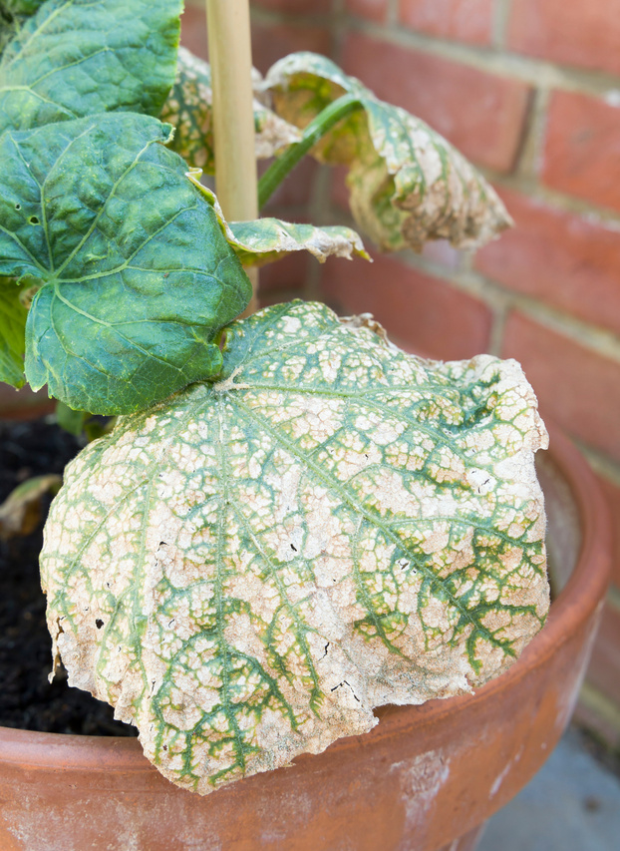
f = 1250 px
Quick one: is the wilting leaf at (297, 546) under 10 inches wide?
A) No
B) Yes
B
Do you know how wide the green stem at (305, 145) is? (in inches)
0.2 inches
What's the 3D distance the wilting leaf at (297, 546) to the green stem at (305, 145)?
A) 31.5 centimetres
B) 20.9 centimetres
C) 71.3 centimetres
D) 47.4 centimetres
B
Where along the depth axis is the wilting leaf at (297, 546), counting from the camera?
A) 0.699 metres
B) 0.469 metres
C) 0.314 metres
B
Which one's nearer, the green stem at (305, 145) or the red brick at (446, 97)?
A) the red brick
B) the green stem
B
